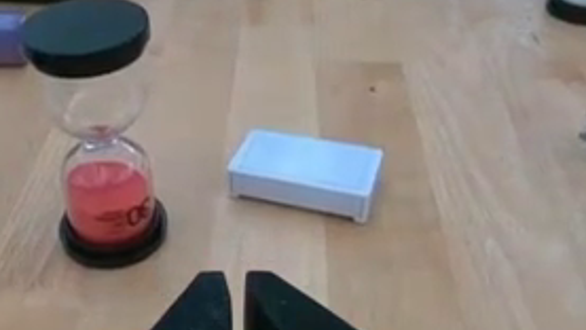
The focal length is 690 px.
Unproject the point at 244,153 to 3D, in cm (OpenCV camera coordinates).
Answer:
(-2.3, -0.5, 30.7)

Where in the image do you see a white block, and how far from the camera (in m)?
(305,176), 0.295 m

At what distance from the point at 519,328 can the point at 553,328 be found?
0.037 feet

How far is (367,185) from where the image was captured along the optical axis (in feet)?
0.954

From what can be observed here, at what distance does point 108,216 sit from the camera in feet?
0.861

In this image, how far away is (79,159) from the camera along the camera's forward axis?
0.259 metres

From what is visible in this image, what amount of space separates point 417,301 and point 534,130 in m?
0.132

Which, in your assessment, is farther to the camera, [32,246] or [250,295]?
[32,246]

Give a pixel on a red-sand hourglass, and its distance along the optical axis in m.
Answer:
(98, 134), 0.246 m

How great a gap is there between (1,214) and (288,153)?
0.132 m

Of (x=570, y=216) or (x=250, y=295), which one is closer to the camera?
(x=250, y=295)

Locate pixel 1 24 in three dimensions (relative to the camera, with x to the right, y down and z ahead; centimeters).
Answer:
(-17.5, -8.5, 38.9)

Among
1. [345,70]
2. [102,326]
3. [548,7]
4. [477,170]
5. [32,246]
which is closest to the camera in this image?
[102,326]

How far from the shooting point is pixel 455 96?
377mm

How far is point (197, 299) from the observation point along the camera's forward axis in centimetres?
9.2

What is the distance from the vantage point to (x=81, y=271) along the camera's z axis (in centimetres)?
26.7

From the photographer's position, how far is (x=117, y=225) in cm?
26.5

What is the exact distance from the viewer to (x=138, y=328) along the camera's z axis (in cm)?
24.5

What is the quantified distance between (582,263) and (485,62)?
0.513 ft
